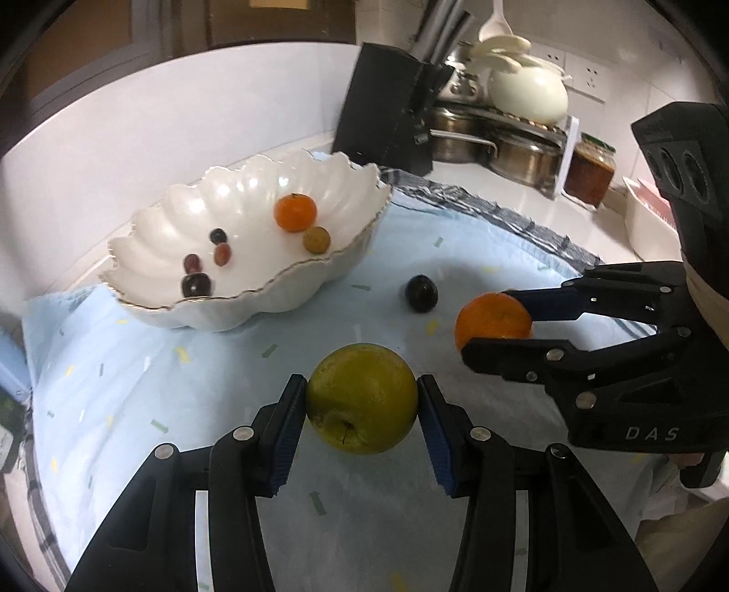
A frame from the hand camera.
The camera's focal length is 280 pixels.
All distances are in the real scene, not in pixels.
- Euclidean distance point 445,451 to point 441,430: 0.8 centimeters
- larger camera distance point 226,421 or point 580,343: Point 580,343
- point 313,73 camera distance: 35.2 centimeters
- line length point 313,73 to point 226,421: 52.0 centimeters
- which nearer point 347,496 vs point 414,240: Point 347,496
